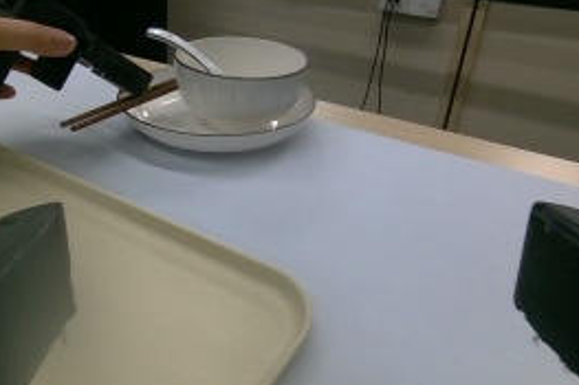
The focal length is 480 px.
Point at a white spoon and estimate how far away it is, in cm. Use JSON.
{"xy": [159, 34], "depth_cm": 41.5}
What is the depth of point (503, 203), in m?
0.352
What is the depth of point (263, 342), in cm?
23.0
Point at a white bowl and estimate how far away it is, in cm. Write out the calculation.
Position in the image: (243, 97)
Edge pixels: (179, 83), (304, 83)
Size in pixels = 304 - 179 = 125 px
Physical size ≈ 10.2 cm
Distance = focal length * physical size / size in pixels = 480 * 10.2 / 125 = 39.2 cm
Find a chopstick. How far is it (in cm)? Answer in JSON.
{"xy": [161, 89], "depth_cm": 43.8}
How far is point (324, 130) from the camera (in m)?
0.451
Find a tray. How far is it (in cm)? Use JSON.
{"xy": [188, 328], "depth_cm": 23.6}
